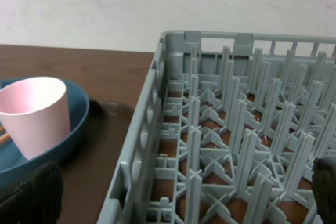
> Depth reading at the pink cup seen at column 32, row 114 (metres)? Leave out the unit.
0.254
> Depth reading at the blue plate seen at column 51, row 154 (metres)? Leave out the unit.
0.278
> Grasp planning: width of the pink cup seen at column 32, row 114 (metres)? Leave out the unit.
0.072
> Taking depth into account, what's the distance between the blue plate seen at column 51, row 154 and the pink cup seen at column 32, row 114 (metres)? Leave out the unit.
0.053
